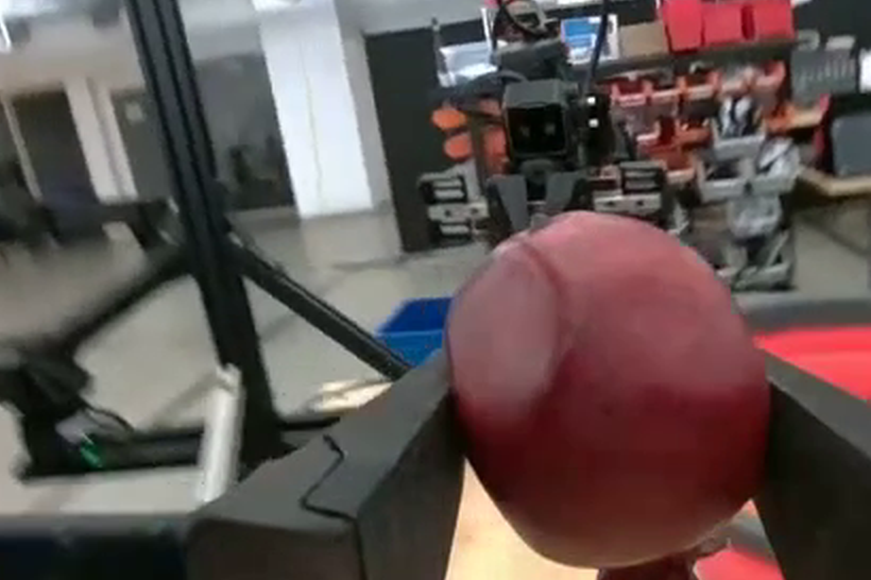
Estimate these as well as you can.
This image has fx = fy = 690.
Compared to 28 mm, is the dark red ball at (606, 389) wider? yes
Could you estimate how far the dark red ball at (606, 389) is from the camera, in millimeters? 79
